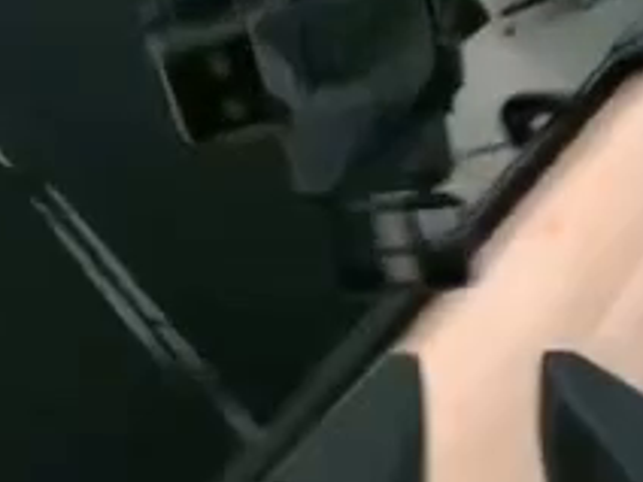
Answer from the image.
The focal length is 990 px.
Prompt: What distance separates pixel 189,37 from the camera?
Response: Roughly 0.364 m.

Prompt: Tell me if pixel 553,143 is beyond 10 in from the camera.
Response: Yes.

